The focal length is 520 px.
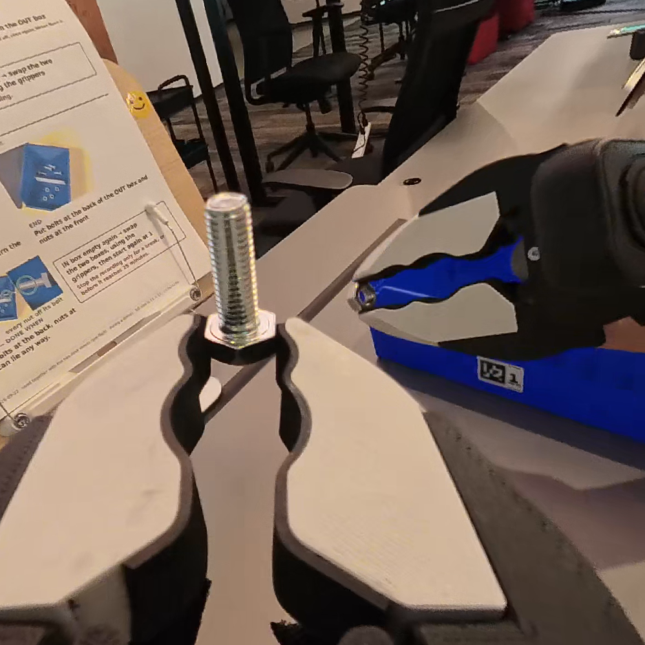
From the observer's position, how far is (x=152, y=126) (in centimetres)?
48.6

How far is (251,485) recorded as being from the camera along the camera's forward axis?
0.460 meters

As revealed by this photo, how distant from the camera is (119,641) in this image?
0.178ft

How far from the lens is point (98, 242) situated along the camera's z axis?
0.434m

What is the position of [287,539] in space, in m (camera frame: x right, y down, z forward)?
(-0.006, 0.030, 0.070)

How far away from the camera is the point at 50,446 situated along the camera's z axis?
0.079 meters

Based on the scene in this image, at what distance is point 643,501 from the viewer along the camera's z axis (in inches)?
16.18

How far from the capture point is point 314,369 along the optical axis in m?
0.106

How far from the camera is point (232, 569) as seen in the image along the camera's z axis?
39.2cm

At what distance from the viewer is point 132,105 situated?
0.475m
